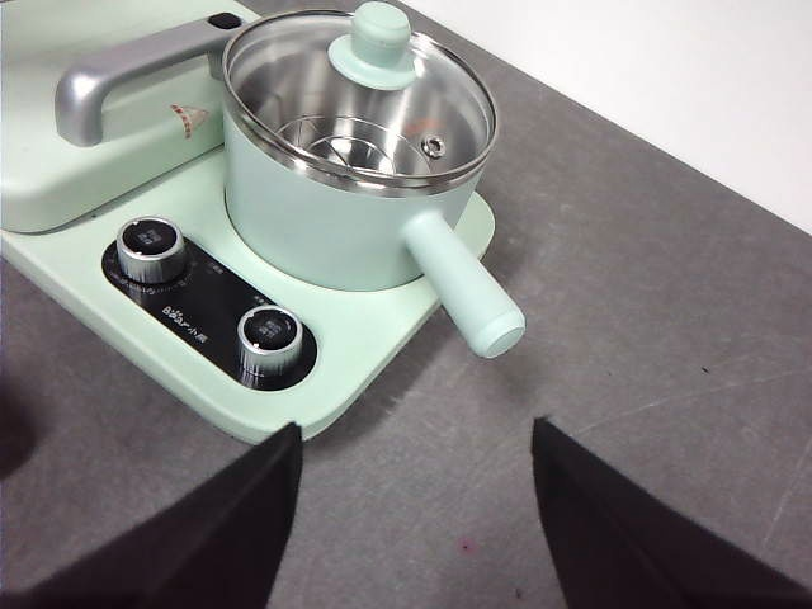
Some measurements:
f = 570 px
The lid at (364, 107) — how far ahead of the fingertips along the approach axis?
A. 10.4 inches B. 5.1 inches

A

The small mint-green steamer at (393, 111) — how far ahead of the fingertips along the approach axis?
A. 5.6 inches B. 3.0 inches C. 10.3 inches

C

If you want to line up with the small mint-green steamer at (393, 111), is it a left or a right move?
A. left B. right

A

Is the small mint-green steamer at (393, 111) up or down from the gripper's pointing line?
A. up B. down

A

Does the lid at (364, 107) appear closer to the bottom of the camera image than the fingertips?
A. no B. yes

A

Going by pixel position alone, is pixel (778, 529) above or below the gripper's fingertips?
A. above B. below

B

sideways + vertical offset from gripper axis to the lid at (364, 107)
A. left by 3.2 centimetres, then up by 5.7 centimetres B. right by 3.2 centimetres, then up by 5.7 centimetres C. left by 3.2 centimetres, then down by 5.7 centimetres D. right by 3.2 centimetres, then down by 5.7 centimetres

A

